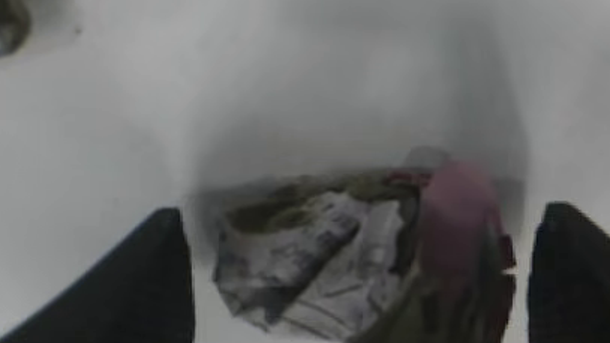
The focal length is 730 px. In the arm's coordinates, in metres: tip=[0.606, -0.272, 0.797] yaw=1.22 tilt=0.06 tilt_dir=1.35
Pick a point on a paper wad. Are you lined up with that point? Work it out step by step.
Paper wad: pixel (358, 303)
Spot straight below the gripper: (358, 228)
Gap right in the image ≈ 0.000 m
Gap up in the image ≈ -0.012 m
Image right, in the arm's axes = (cos(yaw), sin(yaw)) = (cos(1.22), sin(1.22)) = (0.344, 0.939)
Image up, in the arm's axes = (-sin(yaw), cos(yaw)) = (-0.939, 0.344)
Move = gap right * image right + gap up * image up = 0.000 * (0.344, 0.939) + (-0.012) * (-0.939, 0.344) = (0.011, -0.004) m
Target = tip + move = (0.606, -0.272) + (0.011, -0.004) = (0.617, -0.276) m
Distance to move = sqrt(0.011^2 + (-0.004)^2) = 0.012 m
Lined up (within 0.02 m)? 0.012 < 0.02, so yes
